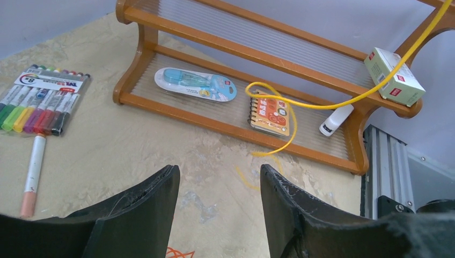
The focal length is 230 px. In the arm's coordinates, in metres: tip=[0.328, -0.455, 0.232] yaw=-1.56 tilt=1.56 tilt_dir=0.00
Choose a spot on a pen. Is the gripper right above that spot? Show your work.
Pen: pixel (29, 201)
Where the gripper would land: (185, 254)
Error right in the image ~ -0.201 m
Error up in the image ~ 0.044 m
Image right, in the arm's axes = (cos(yaw), sin(yaw)) = (cos(-1.56), sin(-1.56)) = (0.011, -1.000)
Image up, in the arm's axes = (-sin(yaw), cos(yaw)) = (1.000, 0.011)
Move = error right * image right + error up * image up = -0.201 * (0.011, -1.000) + 0.044 * (1.000, 0.011) = (0.042, 0.201) m
Goal = tip + move = (0.328, -0.455) + (0.042, 0.201) = (0.370, -0.254) m
Distance to move = sqrt(0.042**2 + 0.201**2) = 0.205 m
Lined up (within 0.02 m)? 0.205 >= 0.02, so no
